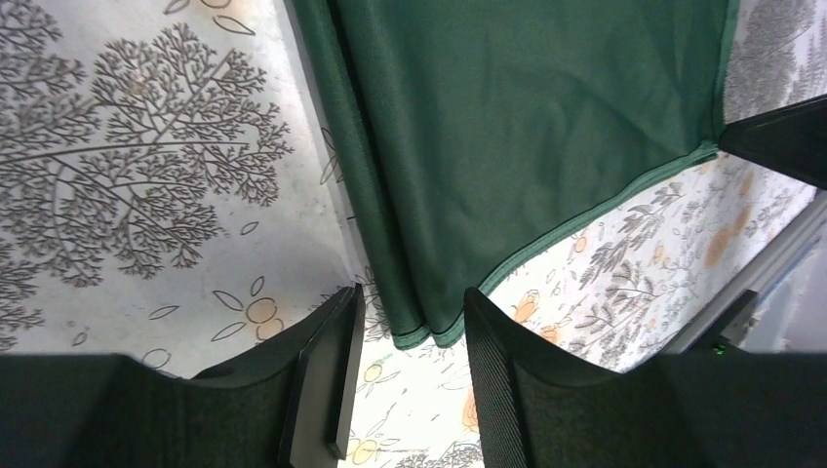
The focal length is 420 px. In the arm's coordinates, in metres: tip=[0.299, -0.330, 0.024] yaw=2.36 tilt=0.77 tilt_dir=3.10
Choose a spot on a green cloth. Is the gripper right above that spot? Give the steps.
Green cloth: pixel (518, 107)
Spot straight below the gripper: (399, 284)
Gap right in the picture ~ 0.058 m
Gap up in the picture ~ 0.059 m
Picture right, in the arm's axes = (cos(yaw), sin(yaw)) = (cos(2.36), sin(2.36)) = (-0.710, 0.704)
Picture up, in the arm's axes = (-sin(yaw), cos(yaw)) = (-0.704, -0.710)
Move = gap right * picture right + gap up * picture up = 0.058 * (-0.710, 0.704) + 0.059 * (-0.704, -0.710) = (-0.083, -0.001) m
New position = tip + move = (0.299, -0.330) + (-0.083, -0.001) = (0.216, -0.331) m
Distance to move = sqrt((-0.083)**2 + (-0.001)**2) = 0.083 m
Lined up (within 0.02 m)? 0.083 >= 0.02, so no
